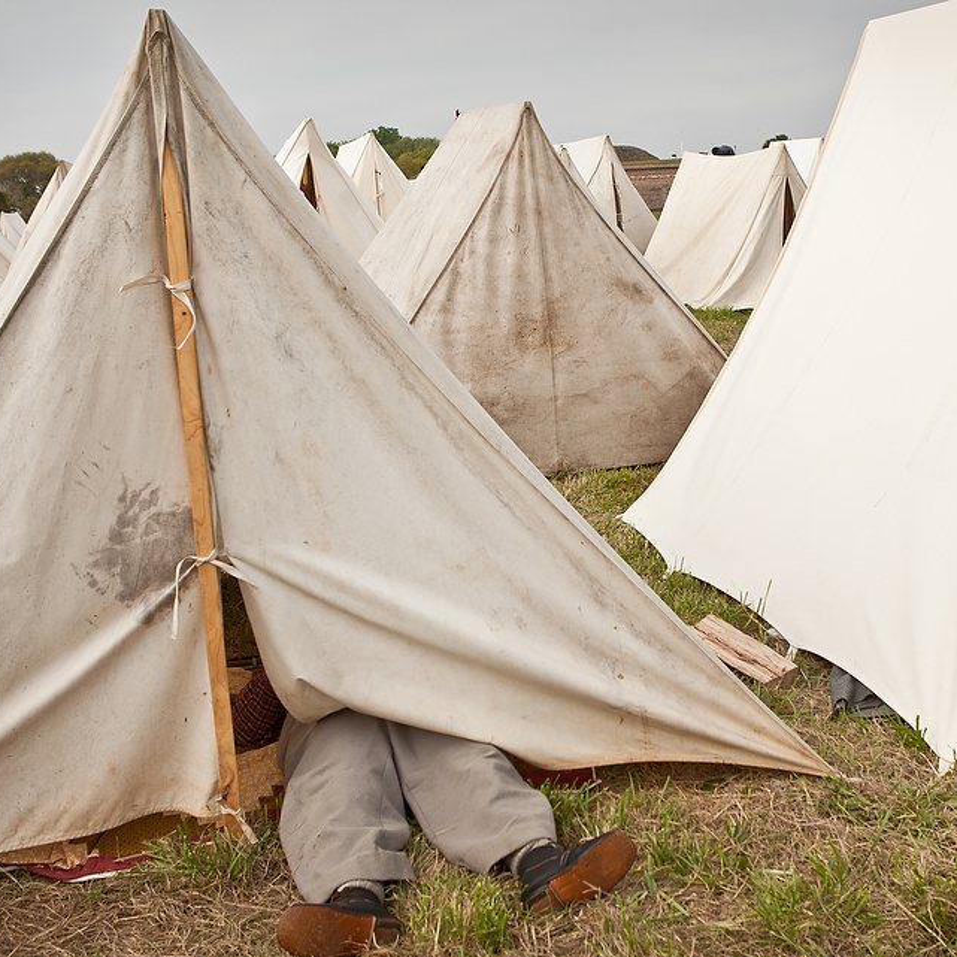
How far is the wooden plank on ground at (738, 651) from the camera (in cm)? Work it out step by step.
Edges: (695, 625), (792, 682)
Actual span ≈ 35.8 cm
Apparent span = √((792 - 695)² + (682 - 625)²) = 113 px
Focal length ≈ 970 px
Depth = focal length × actual span / apparent span = 970 × 35.8 / 113 = 307.3 cm
